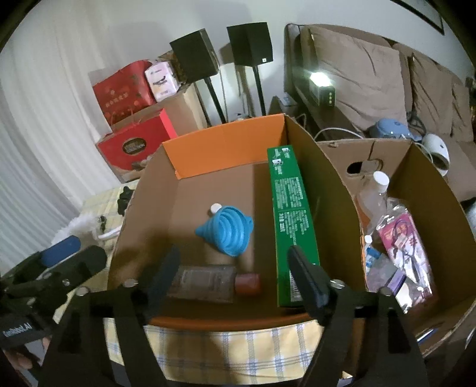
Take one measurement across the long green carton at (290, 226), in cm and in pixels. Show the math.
Real size ~ 4.2 cm
Edge pixels: (274, 227), (313, 225)
Apparent size = sqrt((313 - 274)**2 + (227 - 225)**2) = 39 px
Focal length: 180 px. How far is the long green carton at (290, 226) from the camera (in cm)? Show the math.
Depth = focal length * real size / apparent size = 180 * 4.2 / 39 = 19.4 cm
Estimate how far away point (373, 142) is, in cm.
25.5
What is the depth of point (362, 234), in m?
0.127
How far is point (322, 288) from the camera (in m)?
0.068
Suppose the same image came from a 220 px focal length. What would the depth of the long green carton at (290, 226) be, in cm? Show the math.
Depth = focal length * real size / apparent size = 220 * 4.2 / 39 = 23.7 cm
